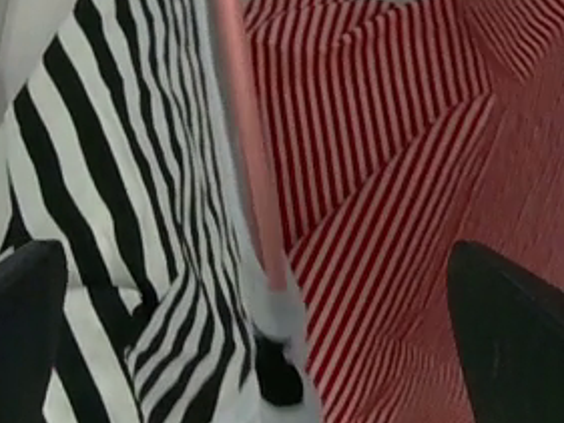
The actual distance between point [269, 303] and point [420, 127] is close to 39.7 centimeters.
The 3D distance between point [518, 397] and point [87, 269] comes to 46.3 centimeters.
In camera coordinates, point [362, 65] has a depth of 57.5 centimeters.
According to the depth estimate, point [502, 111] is 52.9 centimeters from the camera.
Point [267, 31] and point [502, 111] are 18.4 centimeters apart.
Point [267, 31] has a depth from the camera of 58.9 centimeters.
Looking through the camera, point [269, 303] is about 18.7 centimeters away.
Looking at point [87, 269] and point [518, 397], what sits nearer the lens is point [518, 397].
